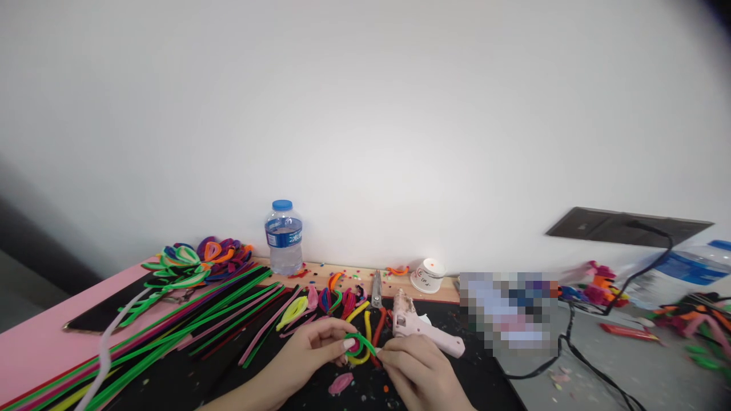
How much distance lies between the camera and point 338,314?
33.2 centimetres

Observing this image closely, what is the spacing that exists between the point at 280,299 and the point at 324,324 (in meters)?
0.127

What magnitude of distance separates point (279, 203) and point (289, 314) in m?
0.255

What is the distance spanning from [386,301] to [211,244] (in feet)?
1.343

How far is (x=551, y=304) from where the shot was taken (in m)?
0.352

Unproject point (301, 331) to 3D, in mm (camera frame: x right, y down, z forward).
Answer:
(-87, 227, 246)

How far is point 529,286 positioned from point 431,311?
0.757 ft

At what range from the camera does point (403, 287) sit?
0.408 metres

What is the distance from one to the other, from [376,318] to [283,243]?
24.8cm

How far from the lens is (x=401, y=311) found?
318 mm

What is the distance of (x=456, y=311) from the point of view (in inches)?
14.13

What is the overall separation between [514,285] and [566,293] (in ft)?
0.352

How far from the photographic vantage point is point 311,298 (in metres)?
0.341

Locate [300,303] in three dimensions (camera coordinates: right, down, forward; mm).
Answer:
(-120, 239, 331)

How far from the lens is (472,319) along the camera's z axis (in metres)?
0.391

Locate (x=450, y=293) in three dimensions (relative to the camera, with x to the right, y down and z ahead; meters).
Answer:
(0.191, 0.261, 0.406)

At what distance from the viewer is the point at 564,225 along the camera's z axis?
343mm

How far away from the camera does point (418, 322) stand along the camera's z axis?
0.304 meters
